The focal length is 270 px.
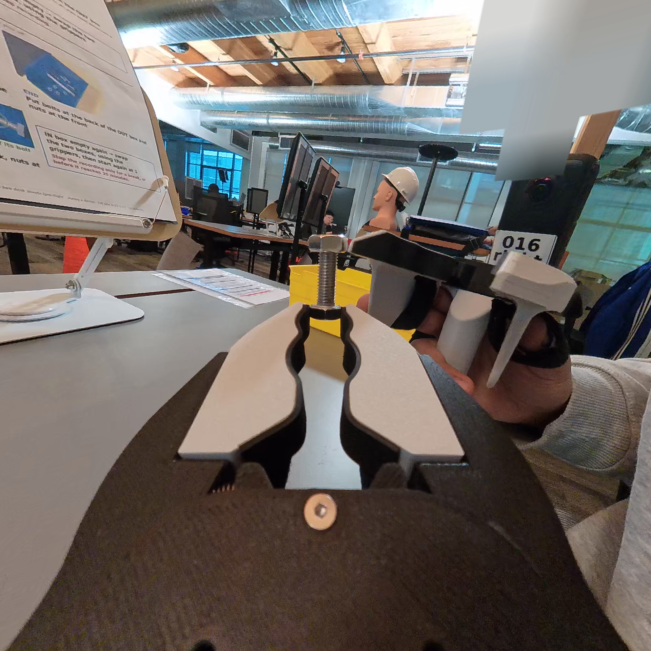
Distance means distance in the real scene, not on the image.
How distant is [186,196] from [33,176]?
460.8 centimetres

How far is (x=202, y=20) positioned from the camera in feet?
9.147

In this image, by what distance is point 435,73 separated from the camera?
4.032 metres

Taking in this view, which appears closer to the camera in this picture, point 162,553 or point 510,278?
point 162,553

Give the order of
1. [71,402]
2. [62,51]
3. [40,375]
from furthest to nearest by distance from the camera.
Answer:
[62,51] > [40,375] > [71,402]

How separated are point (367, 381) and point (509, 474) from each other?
39mm

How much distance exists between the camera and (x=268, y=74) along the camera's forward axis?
4.929 meters

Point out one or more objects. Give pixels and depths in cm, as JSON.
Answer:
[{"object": "laminated sheet", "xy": [225, 285], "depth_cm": 69.2}, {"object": "grey table", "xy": [105, 387], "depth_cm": 26.0}, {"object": "steel bolt", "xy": [327, 278], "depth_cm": 13.3}, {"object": "nut", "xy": [326, 312], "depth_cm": 13.4}]

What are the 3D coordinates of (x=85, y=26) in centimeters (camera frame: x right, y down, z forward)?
(-29.9, -37.2, 34.0)

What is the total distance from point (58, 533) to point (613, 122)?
3.233m

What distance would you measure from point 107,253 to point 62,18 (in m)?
4.371

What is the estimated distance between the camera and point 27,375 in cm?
25.3

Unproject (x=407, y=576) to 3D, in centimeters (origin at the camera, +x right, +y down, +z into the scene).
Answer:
(1.3, 3.9, 4.2)

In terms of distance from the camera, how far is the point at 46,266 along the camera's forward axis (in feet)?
9.021

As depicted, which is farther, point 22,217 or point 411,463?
point 22,217

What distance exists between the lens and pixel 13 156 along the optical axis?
262 millimetres

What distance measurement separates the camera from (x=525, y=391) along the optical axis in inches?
7.56

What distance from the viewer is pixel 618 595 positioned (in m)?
0.131
